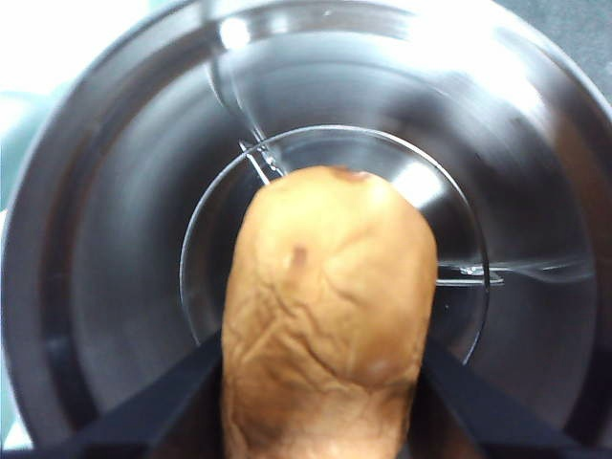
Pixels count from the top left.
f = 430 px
**Which of the spot at pixel [367, 372] and the spot at pixel [4, 274] is at the greater distance from the camera?**
the spot at pixel [4, 274]

**Any idea how far the spot at pixel [407, 98] is from the potato at [324, 276]?**
7.3 cm

**how much further is the spot at pixel [50, 204] than the potato at [324, 276] from the cam**
4.8 cm

**Tell me which of the spot at pixel [312, 183] and the spot at pixel [407, 98] sits nearer to the lens.**
the spot at pixel [312, 183]

**Estimate the real-world distance between the spot at pixel [365, 196] and the spot at pixel [242, 47].**
6.8 cm

